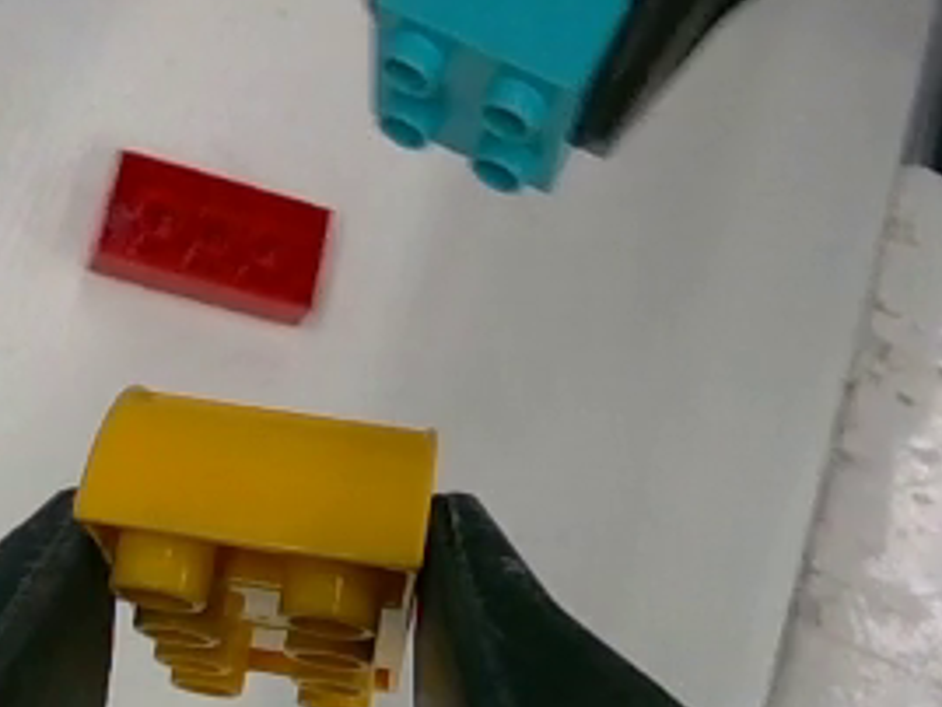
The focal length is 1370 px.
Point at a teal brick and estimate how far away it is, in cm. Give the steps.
Pixel: (499, 43)
Edges: (373, 3), (585, 96)
Size in the image = sqrt((585 - 373)^2 + (96 - 3)^2) = 232 px
True size ≈ 3.2 cm
Depth = focal length * true size / size in the image = 1370 * 3.2 / 232 = 18.9 cm
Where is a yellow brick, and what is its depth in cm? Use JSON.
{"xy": [257, 537], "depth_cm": 12.2}
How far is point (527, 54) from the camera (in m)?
0.185
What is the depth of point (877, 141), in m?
0.486
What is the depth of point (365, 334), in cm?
41.3
